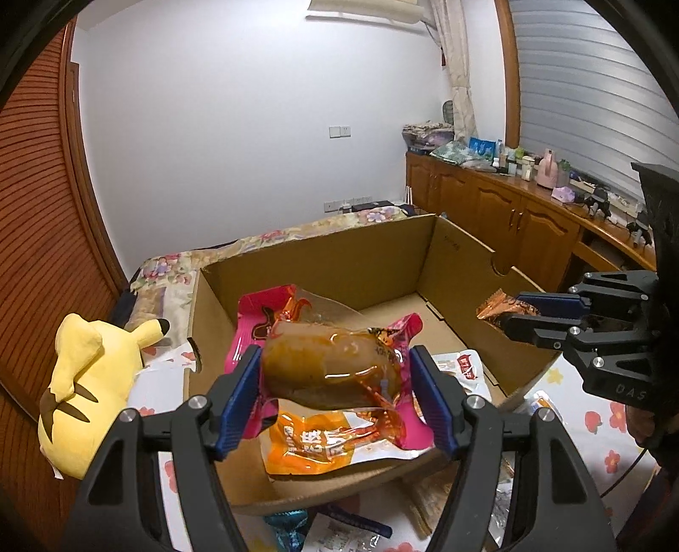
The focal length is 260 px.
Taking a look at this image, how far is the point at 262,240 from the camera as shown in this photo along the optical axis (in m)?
1.183

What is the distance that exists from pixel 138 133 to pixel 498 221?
2.424 m

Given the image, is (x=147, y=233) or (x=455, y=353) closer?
(x=455, y=353)

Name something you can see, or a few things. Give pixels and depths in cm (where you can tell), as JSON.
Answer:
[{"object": "wooden cabinet", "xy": [509, 212], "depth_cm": 119.9}, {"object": "open cardboard box", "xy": [339, 259], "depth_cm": 31.2}, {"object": "yellow Pikachu plush", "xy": [85, 382]}, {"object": "orange snack pack", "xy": [322, 446], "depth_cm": 19.8}, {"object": "pink-and-clear snack pack", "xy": [331, 370]}]

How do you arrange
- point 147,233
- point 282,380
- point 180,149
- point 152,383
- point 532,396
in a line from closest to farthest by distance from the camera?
1. point 282,380
2. point 532,396
3. point 152,383
4. point 180,149
5. point 147,233

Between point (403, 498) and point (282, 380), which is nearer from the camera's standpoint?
point (282, 380)

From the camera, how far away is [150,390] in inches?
10.18

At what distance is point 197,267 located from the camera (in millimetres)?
1039

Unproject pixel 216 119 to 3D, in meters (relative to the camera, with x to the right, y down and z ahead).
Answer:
(-0.818, -1.096, 1.373)

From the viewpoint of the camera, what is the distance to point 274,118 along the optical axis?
1.519 metres

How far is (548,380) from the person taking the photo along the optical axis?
232 millimetres

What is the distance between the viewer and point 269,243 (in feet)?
3.766

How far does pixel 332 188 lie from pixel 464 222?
1.039m

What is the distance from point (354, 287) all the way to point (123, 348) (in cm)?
52.8

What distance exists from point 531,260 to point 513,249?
144 mm

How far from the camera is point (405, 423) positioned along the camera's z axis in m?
0.089

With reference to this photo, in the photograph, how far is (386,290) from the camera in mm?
365

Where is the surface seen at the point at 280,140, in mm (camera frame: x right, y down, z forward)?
(-404, -1002, 1626)
